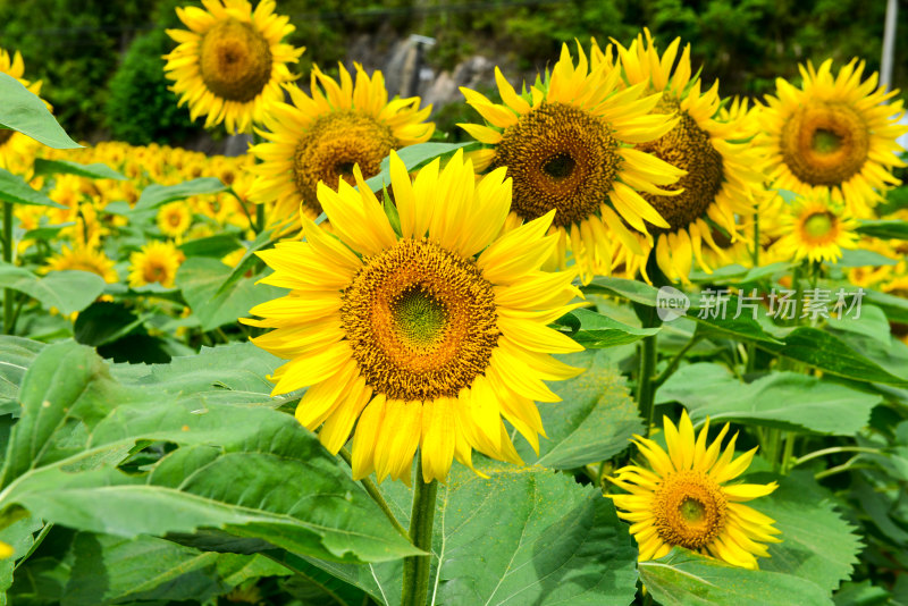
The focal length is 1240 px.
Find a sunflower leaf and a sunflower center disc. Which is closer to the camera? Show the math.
Sunflower leaf: pixel (770, 401), depth ≈ 105.7 cm
Sunflower center disc: pixel (420, 321), depth ≈ 68.5 cm
Compare the depths: 68.5 < 105.7
Closer: sunflower center disc
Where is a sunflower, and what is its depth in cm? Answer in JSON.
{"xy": [419, 322], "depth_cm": 68.5}
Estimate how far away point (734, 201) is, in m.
1.028
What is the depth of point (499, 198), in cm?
66.1
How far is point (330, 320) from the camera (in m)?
0.677
